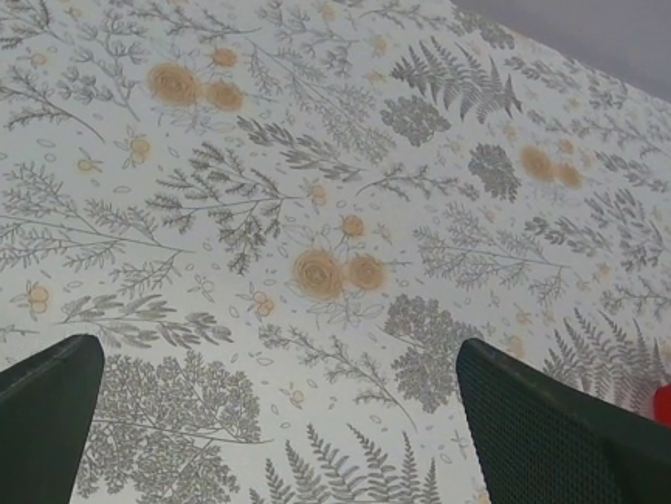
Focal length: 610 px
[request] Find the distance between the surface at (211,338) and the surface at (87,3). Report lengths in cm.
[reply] 27.7 cm
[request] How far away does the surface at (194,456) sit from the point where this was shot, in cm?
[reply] 35.0 cm
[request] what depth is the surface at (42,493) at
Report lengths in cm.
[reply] 10.9 cm
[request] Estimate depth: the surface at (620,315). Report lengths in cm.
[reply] 57.6 cm
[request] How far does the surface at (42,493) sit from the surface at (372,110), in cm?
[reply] 47.5 cm
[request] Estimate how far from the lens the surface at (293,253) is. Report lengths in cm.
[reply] 44.3 cm
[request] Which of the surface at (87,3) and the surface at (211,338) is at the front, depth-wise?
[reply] the surface at (211,338)
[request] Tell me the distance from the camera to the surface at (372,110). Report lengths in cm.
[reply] 54.4 cm
